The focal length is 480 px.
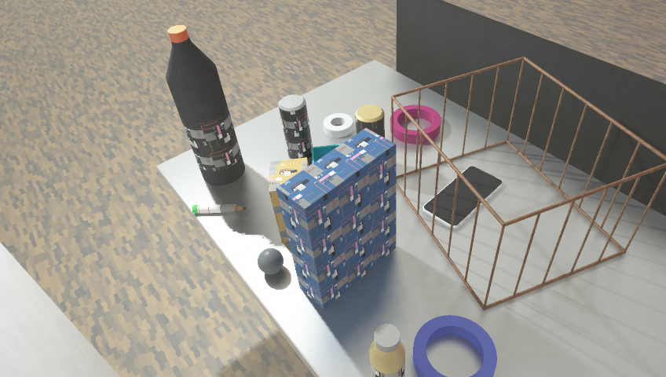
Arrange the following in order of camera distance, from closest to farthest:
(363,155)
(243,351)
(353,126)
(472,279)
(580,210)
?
1. (363,155)
2. (472,279)
3. (580,210)
4. (353,126)
5. (243,351)

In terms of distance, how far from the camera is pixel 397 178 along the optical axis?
93.2 cm

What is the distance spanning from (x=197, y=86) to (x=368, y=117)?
0.299m

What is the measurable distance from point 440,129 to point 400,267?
1.206 ft

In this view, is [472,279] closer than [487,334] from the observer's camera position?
No

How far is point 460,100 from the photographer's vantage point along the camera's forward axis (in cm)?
120.6

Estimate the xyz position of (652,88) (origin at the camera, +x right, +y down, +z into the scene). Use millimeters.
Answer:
(540, -169, 815)

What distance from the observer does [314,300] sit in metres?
0.749

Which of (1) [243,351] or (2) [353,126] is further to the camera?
(1) [243,351]

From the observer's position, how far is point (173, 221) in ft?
5.854

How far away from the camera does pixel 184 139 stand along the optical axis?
7.028 ft

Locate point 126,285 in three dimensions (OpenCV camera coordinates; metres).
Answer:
(-0.680, 0.320, 1.590)

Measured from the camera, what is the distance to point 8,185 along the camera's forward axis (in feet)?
6.624

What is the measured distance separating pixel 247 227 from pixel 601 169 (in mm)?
713

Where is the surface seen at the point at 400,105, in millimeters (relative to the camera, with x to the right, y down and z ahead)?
(108, -134, 777)

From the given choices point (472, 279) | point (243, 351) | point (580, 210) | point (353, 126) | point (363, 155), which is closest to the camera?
point (363, 155)

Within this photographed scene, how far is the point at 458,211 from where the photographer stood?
2.785 ft

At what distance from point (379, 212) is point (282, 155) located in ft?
1.198

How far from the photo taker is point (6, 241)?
178.5 centimetres

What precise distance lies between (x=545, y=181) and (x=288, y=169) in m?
0.478

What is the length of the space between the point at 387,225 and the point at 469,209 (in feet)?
0.606

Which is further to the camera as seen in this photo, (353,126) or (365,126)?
(353,126)

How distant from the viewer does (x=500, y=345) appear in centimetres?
67.4
